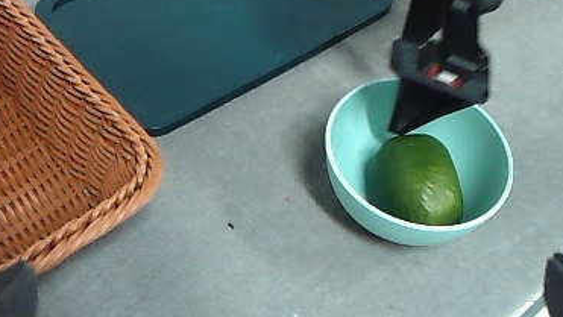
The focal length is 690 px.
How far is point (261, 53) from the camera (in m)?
0.541
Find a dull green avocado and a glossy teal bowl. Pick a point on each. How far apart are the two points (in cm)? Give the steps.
Dull green avocado: pixel (412, 179), depth ≈ 43.9 cm
Glossy teal bowl: pixel (469, 132), depth ≈ 46.8 cm
Gap across the image ≈ 5.3 cm
Depth gap = 46.8 - 43.9 = 2.9 cm
Distance = √(gap across the image² + depth gap²) = √(5.3² + 2.9²) = 6.0 cm
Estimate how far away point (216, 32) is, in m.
0.549
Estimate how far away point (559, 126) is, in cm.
53.6
